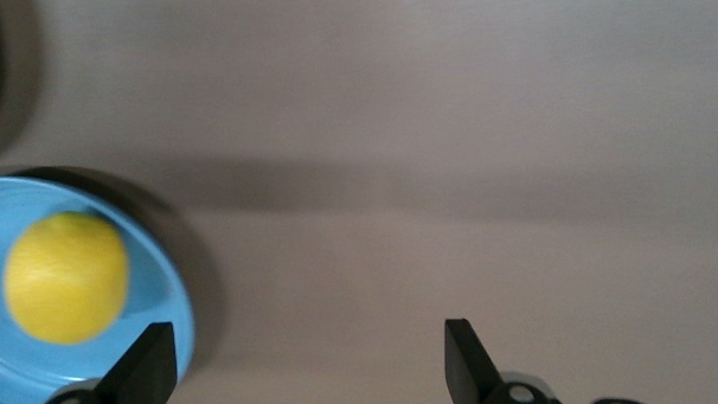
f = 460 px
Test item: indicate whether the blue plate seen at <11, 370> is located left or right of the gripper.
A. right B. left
B. left
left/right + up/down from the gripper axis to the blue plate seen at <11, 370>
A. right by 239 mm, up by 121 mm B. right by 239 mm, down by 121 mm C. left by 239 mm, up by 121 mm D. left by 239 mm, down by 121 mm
D. left by 239 mm, down by 121 mm
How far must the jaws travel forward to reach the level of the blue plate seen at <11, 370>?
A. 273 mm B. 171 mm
B. 171 mm
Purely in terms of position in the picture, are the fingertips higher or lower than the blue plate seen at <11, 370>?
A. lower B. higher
B. higher
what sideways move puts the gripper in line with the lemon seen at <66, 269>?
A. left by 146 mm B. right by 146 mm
A. left by 146 mm
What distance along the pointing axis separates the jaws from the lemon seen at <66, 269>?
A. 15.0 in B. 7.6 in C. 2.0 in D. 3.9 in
D. 3.9 in
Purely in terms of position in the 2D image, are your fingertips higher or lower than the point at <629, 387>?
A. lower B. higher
B. higher
